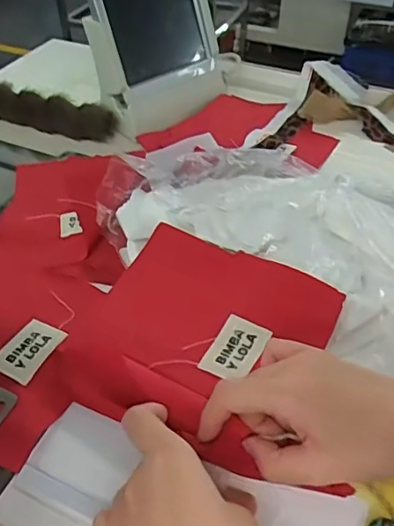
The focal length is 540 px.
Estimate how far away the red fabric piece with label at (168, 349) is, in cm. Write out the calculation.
Edge pixels: (136, 260), (325, 346)
Physical size ~ 15.0 cm
Size in the image = sqrt((325 - 136)**2 + (346 - 260)**2) = 208 px
Depth = focal length * physical size / size in the image = 540 * 15.0 / 208 = 38.9 cm
